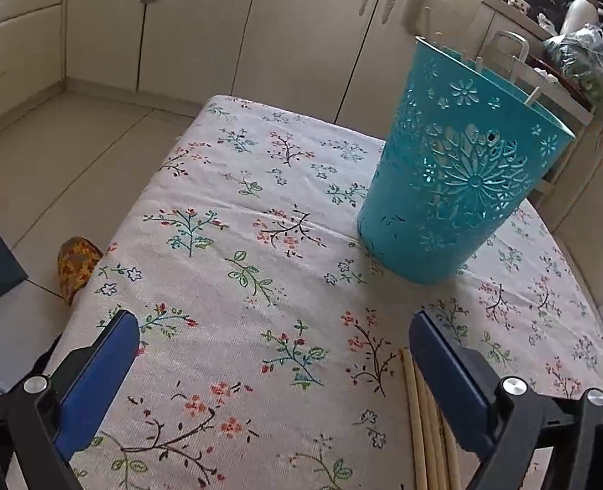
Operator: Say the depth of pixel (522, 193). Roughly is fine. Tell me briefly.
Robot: Pixel (522, 193) has a depth from the camera of 19 cm.
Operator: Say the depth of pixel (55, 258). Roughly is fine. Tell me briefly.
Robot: Pixel (55, 258) has a depth from the camera of 61 cm.
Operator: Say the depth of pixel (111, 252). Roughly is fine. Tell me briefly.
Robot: Pixel (111, 252) has a depth from the camera of 19 cm.
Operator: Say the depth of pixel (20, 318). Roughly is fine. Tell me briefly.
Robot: Pixel (20, 318) has a depth from the camera of 49 cm.
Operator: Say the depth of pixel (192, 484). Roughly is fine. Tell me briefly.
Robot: Pixel (192, 484) has a depth from the camera of 12 cm.
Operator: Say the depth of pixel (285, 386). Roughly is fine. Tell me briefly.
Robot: Pixel (285, 386) has a depth from the camera of 17 cm.
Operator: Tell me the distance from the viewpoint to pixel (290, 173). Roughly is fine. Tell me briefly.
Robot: The z-distance from the camera to pixel (290, 173) is 31 cm.
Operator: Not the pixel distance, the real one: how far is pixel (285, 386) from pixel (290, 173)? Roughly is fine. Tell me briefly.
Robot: The real-world distance between pixel (285, 386) and pixel (290, 173) is approximately 20 cm.
